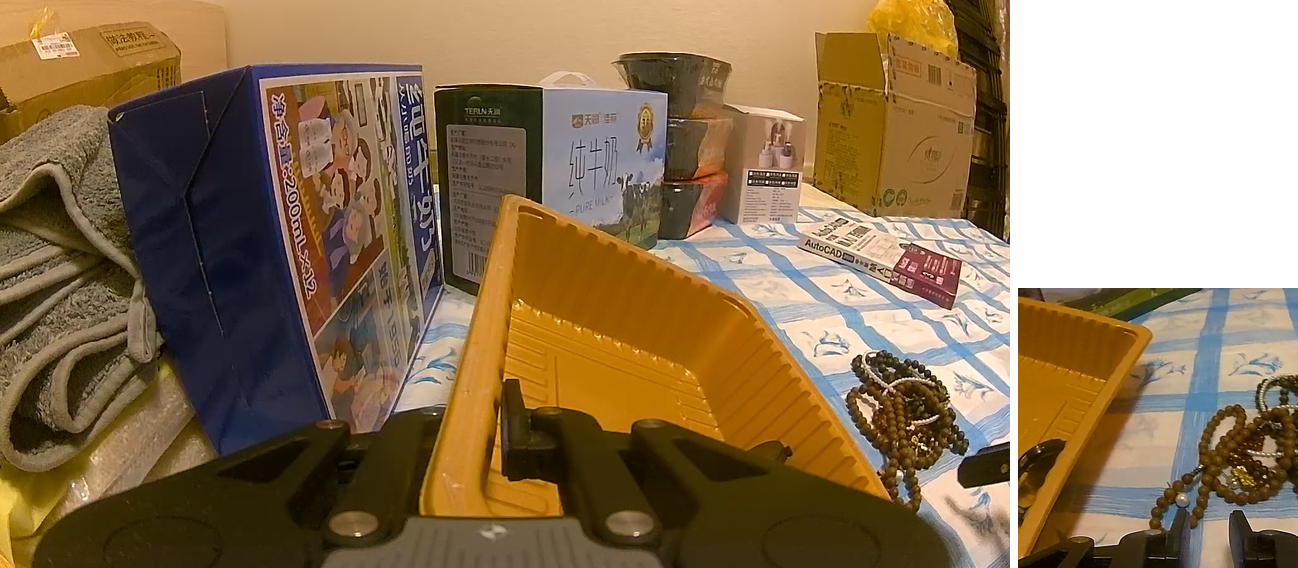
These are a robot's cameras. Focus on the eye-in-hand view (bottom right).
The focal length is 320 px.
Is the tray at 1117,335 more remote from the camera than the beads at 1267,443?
Yes
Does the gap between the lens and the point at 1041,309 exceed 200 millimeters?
Yes
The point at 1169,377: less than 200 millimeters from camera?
No
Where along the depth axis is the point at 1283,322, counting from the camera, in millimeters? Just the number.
384
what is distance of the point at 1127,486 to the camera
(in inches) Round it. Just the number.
10
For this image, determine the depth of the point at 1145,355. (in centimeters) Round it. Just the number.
39
